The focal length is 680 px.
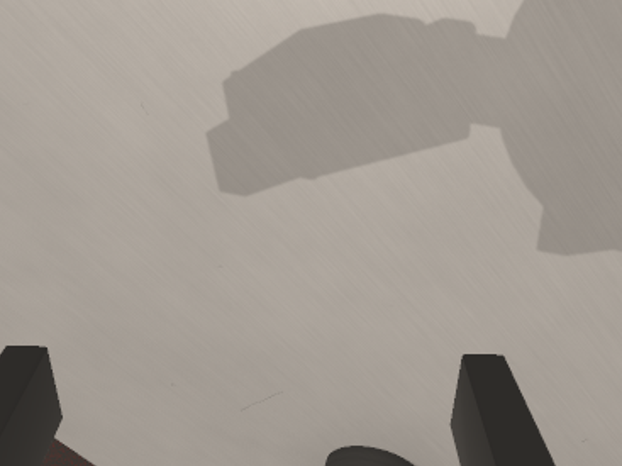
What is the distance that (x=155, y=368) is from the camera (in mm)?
300

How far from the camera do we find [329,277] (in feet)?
0.76

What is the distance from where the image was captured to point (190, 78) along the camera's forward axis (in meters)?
0.19

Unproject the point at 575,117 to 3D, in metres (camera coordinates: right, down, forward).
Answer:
(0.064, -0.028, 0.170)

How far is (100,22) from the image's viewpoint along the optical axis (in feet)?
0.61

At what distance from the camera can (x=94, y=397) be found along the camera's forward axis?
0.33 meters

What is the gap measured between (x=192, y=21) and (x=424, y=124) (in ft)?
0.22

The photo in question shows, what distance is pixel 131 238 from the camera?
244 millimetres

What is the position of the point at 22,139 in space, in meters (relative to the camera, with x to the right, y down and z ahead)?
(-0.094, -0.030, 0.225)

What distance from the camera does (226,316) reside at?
10.26 inches

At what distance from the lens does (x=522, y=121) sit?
0.17 meters

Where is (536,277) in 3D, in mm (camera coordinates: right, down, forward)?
(68, 14, 208)

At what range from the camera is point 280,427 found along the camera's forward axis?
1.008ft

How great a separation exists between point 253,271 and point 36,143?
83mm
